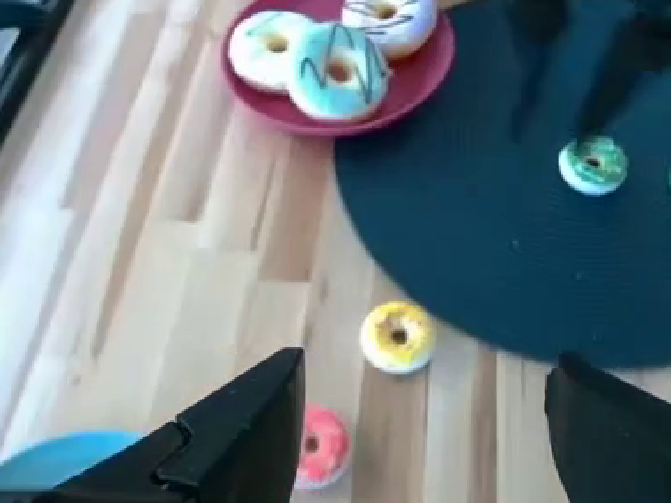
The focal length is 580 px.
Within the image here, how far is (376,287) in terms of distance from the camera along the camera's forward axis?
1.332 feet

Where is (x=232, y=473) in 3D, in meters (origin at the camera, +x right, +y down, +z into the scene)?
(-0.012, 0.025, 0.065)

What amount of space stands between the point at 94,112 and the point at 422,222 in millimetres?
301

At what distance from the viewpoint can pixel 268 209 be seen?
1.469 feet

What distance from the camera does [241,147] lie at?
482 millimetres

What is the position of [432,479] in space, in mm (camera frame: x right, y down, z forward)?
(59, 138, 336)

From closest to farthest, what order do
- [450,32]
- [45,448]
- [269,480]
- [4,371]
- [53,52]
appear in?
[269,480] < [45,448] < [4,371] < [450,32] < [53,52]

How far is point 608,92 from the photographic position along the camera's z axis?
11.89 inches

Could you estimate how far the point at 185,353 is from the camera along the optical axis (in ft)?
1.29

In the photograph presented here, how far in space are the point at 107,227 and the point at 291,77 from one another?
0.596 feet

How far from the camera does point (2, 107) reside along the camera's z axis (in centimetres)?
50.7

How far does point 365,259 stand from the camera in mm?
418

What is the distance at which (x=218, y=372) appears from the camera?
383mm

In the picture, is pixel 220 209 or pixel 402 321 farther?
pixel 220 209

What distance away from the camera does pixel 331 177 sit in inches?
18.06

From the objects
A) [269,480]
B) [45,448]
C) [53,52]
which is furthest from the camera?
[53,52]

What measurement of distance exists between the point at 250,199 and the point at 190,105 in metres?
0.12

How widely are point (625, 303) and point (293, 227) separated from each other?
24.5 centimetres

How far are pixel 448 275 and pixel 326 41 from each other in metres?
0.20

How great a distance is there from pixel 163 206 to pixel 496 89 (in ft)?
0.96

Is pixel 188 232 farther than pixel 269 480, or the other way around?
pixel 188 232

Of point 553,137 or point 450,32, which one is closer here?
point 553,137

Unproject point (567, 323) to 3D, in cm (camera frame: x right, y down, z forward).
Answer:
(15.8, 4.9, 37.6)
